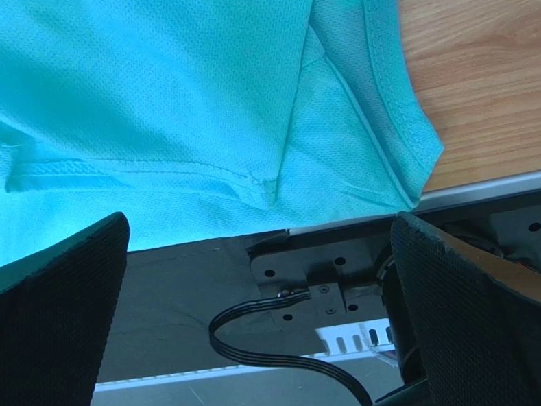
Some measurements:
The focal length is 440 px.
### Left or right: where is the black mounting plate at x=501, y=228 relative to the jaws? Use a full sentence.
Horizontally, the black mounting plate at x=501, y=228 is offset from the gripper to the right.

### what's the forward distance to the black mounting plate at x=501, y=228 from the fingertips along the gripper's pointing direction
(Unit: meters) Use a full sentence.
Looking down the gripper's axis, the fingertips are behind the black mounting plate at x=501, y=228 by 0.037 metres.

